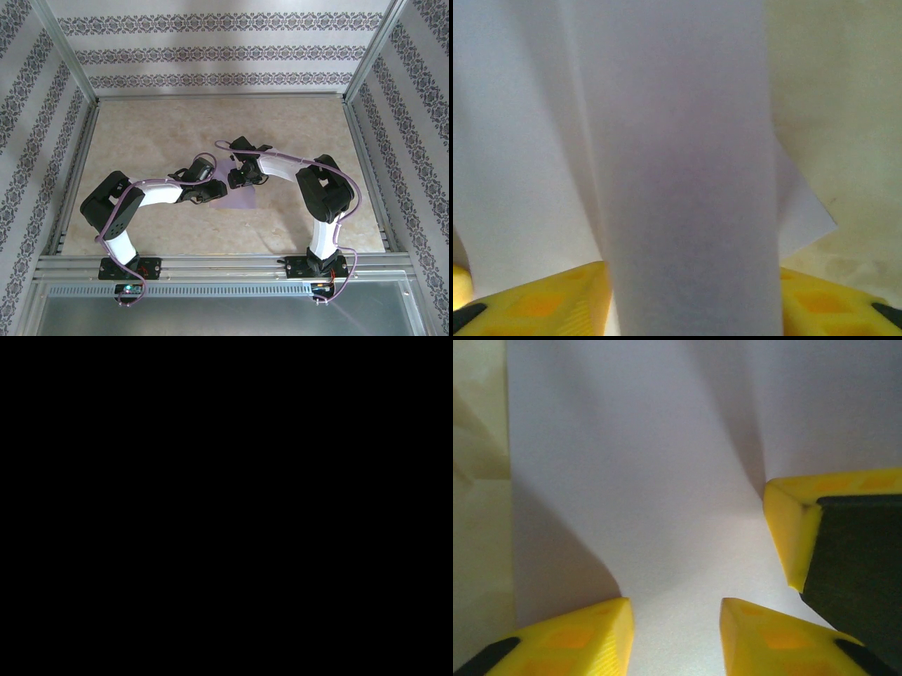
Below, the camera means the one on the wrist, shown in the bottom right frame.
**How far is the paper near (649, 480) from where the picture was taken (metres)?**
0.089

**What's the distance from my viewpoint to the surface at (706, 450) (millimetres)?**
100

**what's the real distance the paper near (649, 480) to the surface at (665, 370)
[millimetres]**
34

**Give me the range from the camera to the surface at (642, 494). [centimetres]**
8.8

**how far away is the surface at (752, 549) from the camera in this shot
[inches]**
4.8

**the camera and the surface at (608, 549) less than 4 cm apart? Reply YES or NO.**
NO

